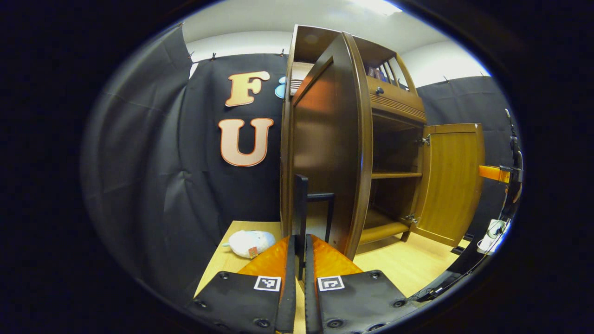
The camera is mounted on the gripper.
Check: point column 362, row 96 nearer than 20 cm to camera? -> Yes.
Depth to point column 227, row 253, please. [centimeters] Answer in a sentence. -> The camera is separated from point column 227, row 253 by 46.2 cm.
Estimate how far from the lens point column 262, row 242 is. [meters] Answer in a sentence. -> Seen from the camera, point column 262, row 242 lies at a depth of 0.492 m.
